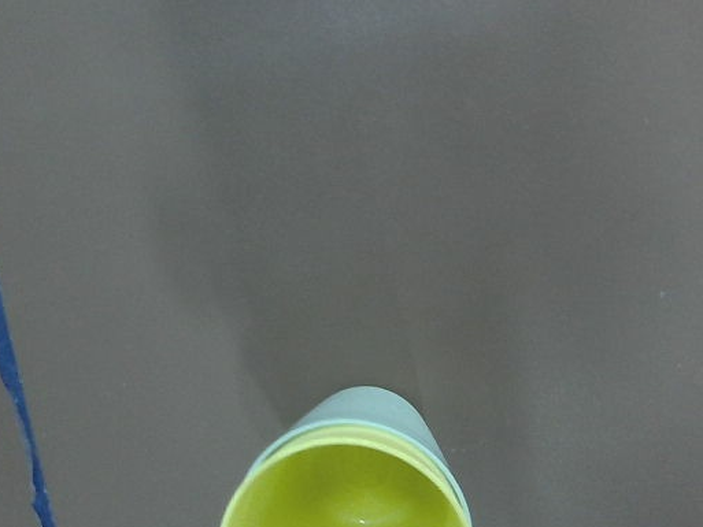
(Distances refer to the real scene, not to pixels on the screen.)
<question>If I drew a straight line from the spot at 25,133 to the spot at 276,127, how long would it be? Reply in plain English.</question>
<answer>Straight-line distance, the spot at 25,133 to the spot at 276,127: 0.118m.</answer>
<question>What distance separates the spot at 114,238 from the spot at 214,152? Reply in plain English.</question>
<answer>Measured point to point, the spot at 114,238 and the spot at 214,152 are 0.062m apart.</answer>
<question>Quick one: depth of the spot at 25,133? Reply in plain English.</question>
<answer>In this image, the depth of the spot at 25,133 is roughly 0.295m.</answer>
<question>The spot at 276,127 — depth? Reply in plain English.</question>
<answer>From the look of it, the spot at 276,127 is 0.286m from the camera.</answer>
